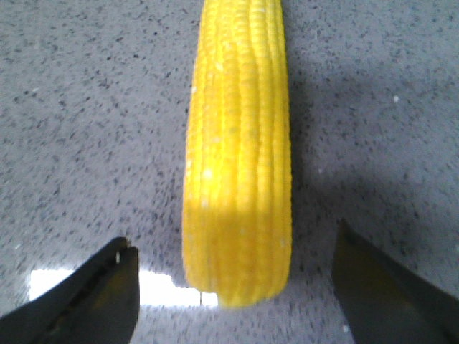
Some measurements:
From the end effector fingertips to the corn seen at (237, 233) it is 0.031 m.
